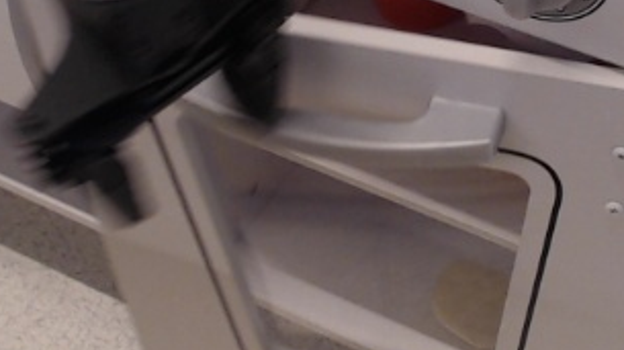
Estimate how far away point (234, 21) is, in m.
0.427
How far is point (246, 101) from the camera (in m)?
0.457
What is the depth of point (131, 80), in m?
0.393
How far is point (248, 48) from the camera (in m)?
0.424
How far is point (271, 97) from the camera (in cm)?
45.1
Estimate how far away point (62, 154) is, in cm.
39.6
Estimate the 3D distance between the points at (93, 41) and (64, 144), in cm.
3.4
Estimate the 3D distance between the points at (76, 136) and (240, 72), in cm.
6.8
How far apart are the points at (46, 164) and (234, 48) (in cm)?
7.5
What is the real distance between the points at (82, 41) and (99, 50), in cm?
1.2
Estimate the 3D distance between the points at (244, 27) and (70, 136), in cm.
6.9
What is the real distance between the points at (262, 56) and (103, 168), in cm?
6.8
